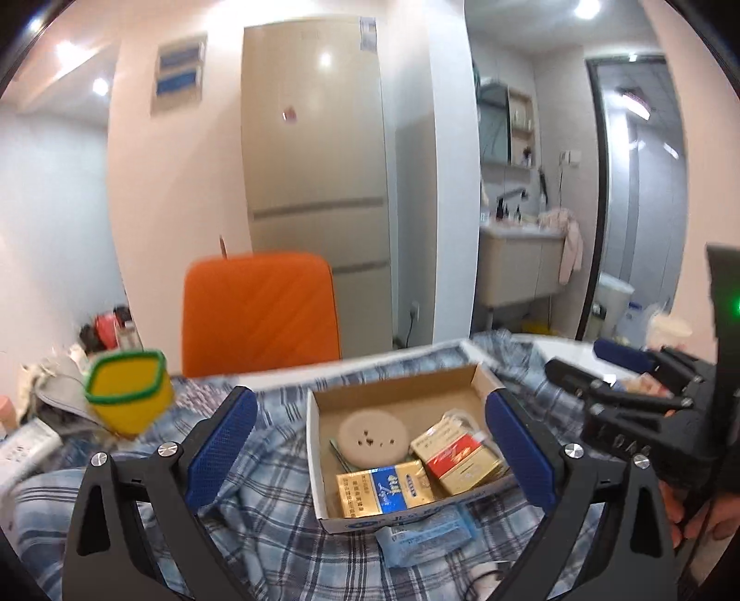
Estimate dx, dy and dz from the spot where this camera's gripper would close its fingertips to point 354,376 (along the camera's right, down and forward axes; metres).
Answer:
(-0.022, 0.073, 0.311)

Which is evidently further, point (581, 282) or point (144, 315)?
point (581, 282)

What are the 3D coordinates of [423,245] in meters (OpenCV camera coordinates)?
(0.269, -0.305, 1.341)

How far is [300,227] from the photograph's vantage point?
0.958 metres

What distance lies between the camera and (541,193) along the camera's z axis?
1.716 m

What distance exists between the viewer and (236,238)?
135.4 centimetres

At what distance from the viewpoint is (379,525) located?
20.6 cm

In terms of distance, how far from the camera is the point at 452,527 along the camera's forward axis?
0.600 feet

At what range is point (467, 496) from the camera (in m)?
0.210

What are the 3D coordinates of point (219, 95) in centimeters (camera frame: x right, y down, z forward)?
(-77.6, -111.1, 101.5)

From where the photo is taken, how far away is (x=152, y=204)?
112.4 centimetres

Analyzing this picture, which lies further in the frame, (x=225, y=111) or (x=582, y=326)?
(x=582, y=326)

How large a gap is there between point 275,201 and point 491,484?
3.198 ft

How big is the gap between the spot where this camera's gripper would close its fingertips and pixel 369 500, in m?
0.169

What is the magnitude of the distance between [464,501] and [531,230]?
1.568 m

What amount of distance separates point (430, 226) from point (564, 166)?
131.0 cm

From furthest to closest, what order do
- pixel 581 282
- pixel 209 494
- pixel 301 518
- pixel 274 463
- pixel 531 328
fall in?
1. pixel 531 328
2. pixel 581 282
3. pixel 274 463
4. pixel 301 518
5. pixel 209 494

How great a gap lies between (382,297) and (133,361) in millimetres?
943

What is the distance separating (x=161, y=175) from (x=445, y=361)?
1.584 meters

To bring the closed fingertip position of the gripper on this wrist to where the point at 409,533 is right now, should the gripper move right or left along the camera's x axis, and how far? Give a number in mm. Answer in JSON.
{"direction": "right", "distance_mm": 35}

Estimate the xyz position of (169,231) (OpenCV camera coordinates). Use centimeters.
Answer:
(-106.8, -41.2, 121.5)

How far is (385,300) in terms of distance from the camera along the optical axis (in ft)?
3.826

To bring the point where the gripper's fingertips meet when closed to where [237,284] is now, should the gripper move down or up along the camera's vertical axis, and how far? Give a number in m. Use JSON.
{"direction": "up", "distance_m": 0.082}

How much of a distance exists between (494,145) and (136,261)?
2310 mm

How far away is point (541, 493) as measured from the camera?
5.8cm

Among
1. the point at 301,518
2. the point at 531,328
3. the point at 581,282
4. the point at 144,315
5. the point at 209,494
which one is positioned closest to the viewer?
the point at 209,494

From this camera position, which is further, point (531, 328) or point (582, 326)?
point (531, 328)
